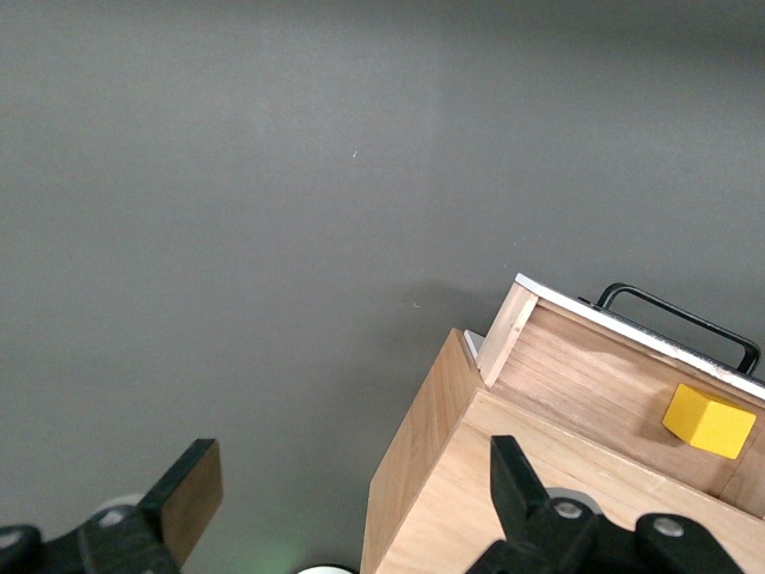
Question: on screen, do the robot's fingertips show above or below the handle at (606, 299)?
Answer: Below.

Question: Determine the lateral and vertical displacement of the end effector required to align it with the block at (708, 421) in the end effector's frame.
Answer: Right: 0.317 m, down: 0.085 m.

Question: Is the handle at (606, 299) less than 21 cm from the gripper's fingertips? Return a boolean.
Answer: False

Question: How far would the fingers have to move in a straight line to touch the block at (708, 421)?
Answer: About 0.423 m.

